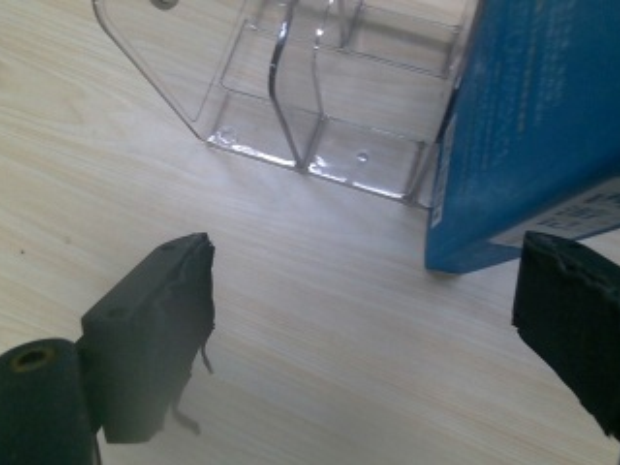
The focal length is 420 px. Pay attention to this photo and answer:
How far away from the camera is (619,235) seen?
270mm

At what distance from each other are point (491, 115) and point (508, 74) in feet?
0.060

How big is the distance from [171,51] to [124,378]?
323mm

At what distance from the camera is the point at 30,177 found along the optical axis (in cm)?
32.9

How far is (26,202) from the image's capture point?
1.067 ft

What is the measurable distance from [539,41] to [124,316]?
139 millimetres

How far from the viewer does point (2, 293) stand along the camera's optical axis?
315 mm

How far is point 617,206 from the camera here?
108 mm

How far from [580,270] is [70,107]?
36.7cm

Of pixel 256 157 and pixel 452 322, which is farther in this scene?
pixel 256 157

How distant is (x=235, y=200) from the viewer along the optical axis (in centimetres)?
30.5

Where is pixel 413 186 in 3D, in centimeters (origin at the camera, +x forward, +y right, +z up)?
(29.0, 7.2, 3.2)

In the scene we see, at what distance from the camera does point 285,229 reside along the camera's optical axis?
0.975 ft

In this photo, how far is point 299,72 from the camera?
221 millimetres

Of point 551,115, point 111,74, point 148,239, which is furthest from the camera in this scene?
point 111,74

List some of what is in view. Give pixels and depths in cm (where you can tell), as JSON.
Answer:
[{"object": "blue book", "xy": [586, 95], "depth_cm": 9.5}, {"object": "clear holder", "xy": [324, 95]}]

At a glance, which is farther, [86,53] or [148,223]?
[86,53]

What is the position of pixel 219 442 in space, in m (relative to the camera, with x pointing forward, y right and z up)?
(0.277, -0.059, -0.138)
